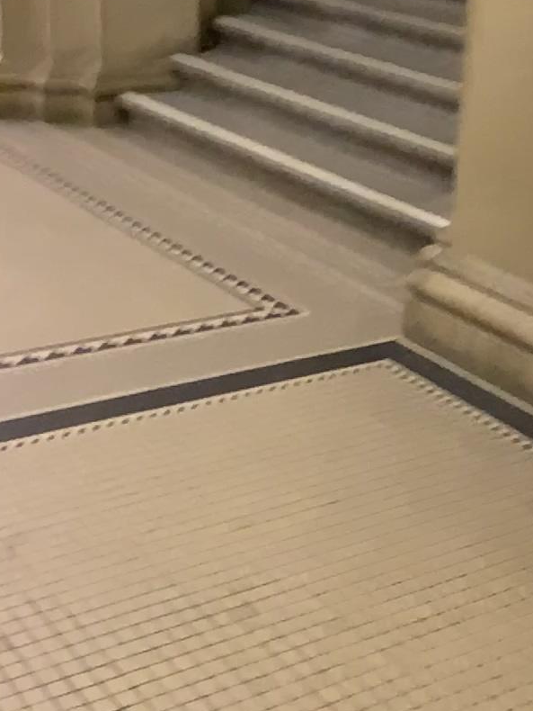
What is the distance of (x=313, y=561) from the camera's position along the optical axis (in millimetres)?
3036

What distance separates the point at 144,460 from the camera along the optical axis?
3.46m

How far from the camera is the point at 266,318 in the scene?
4.35 metres

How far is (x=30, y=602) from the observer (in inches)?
112

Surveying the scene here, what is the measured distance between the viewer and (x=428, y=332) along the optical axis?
13.7ft

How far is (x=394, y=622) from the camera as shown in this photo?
2.82 metres

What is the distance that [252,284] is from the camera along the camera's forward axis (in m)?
4.62
